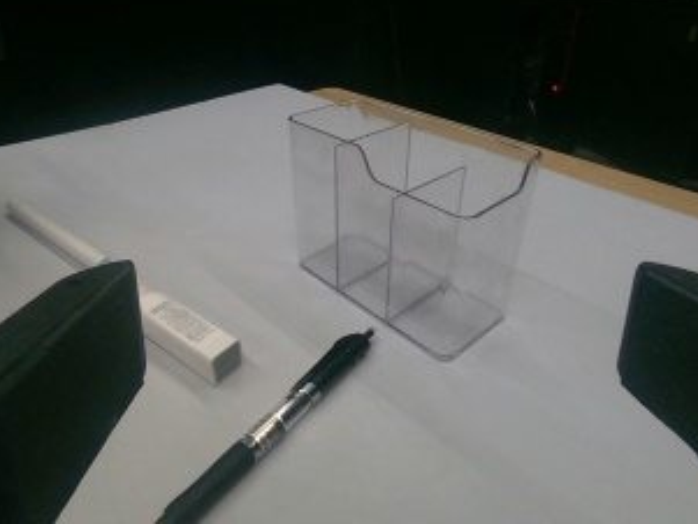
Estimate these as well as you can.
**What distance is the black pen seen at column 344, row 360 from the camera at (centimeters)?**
25.2

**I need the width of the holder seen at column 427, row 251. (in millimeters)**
130

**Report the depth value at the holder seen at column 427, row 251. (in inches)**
9.4

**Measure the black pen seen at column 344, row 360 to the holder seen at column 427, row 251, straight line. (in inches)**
2.7

